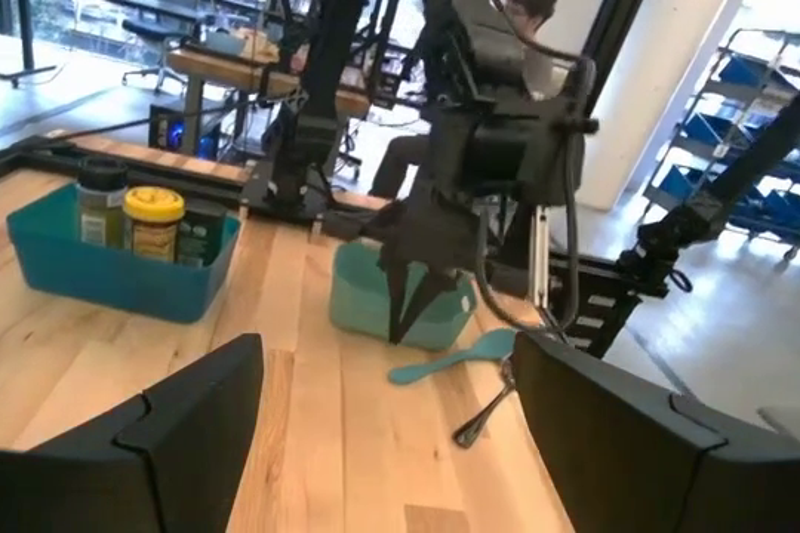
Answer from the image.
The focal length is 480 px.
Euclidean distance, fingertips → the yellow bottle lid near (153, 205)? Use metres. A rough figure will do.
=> I estimate 0.36 m.
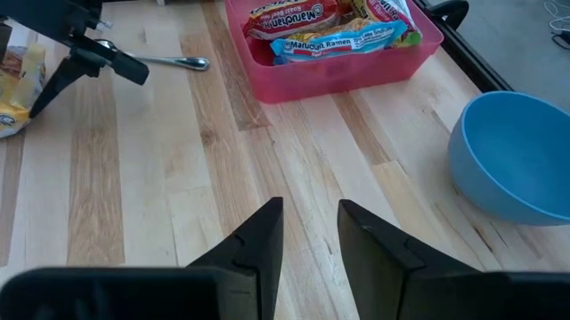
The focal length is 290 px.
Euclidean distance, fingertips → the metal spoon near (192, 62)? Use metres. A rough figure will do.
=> I estimate 0.34 m.
